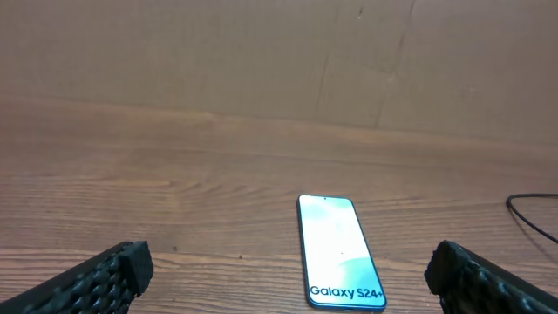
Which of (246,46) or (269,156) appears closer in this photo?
(269,156)

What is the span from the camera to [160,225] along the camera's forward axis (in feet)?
1.037

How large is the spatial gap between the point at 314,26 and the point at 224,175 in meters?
0.341

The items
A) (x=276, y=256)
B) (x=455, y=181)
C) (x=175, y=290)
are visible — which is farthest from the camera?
(x=455, y=181)

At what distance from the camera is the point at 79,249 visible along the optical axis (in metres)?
0.277

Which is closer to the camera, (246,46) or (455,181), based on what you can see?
(455,181)

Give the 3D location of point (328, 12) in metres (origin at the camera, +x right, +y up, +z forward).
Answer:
(0.092, 0.275, 0.534)

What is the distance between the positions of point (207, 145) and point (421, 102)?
0.477 metres

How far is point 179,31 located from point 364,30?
0.356m

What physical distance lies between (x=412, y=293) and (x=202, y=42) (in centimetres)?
52.7

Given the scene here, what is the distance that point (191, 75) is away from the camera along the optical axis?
0.572 metres

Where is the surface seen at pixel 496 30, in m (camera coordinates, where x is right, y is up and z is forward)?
(0.439, 0.257, 0.567)

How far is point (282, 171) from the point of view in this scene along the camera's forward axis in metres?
0.445

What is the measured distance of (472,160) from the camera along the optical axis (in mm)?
566

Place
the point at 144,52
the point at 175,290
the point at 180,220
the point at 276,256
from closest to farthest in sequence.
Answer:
the point at 175,290 < the point at 276,256 < the point at 180,220 < the point at 144,52

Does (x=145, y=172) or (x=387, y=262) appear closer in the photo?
(x=387, y=262)

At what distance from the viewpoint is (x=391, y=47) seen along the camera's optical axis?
571 mm

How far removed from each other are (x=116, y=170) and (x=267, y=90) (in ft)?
1.079

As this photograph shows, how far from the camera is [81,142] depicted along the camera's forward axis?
1.446ft

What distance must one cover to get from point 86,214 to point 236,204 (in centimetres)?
16.9

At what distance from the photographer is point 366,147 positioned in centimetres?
55.4

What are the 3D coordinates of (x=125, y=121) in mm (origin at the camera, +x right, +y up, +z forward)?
(-286, 67, 521)

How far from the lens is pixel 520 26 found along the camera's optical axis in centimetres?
56.5
